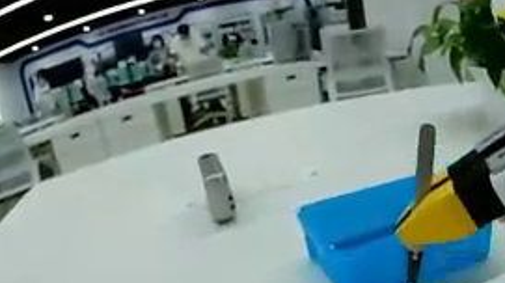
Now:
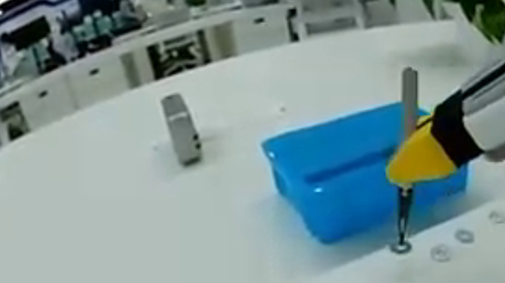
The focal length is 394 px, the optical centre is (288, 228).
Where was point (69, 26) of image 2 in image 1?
[104, 70]
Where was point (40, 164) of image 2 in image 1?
[71, 209]
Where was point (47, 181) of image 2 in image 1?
[81, 226]
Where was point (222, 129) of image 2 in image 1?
[256, 191]
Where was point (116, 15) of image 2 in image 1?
[150, 62]
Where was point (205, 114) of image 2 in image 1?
[239, 174]
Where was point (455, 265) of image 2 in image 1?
out of view
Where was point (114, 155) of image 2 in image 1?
[148, 207]
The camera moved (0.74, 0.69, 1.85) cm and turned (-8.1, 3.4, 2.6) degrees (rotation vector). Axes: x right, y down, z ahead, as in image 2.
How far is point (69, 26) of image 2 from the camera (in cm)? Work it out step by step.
In image 1: (104, 70)
Lens distortion: too large to triangulate
Depth ~ 430.9 cm
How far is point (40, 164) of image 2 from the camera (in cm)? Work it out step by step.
In image 1: (71, 209)
Lens distortion: too large to triangulate
Depth ~ 65.3 cm
